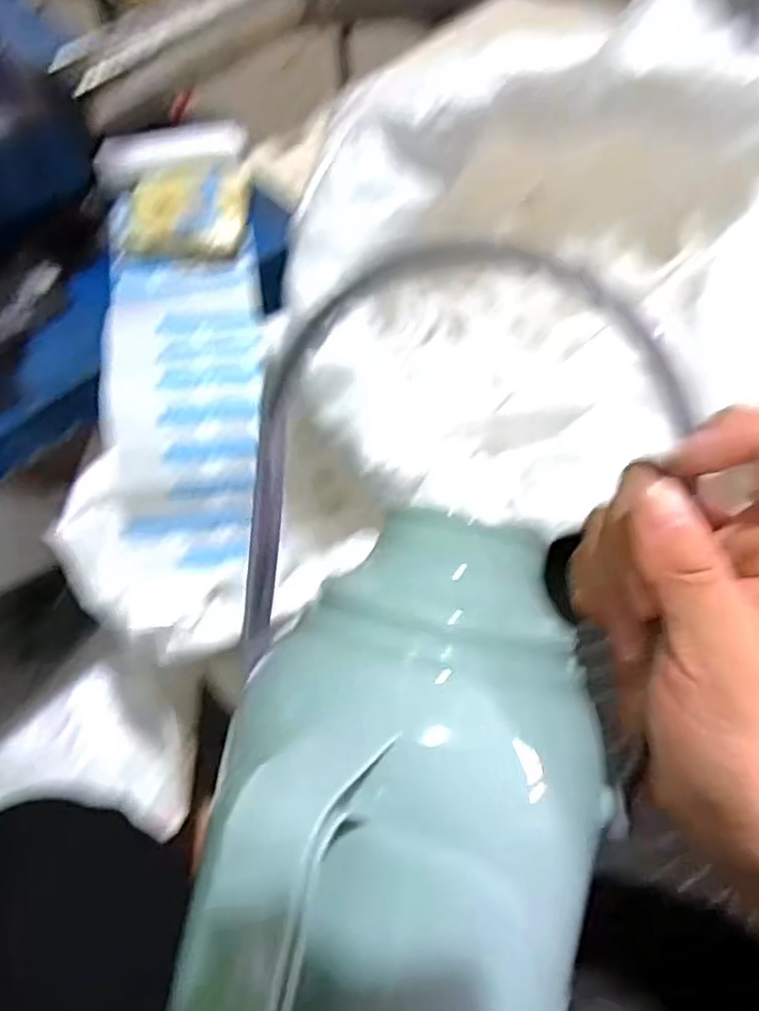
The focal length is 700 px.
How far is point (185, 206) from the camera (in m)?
0.56
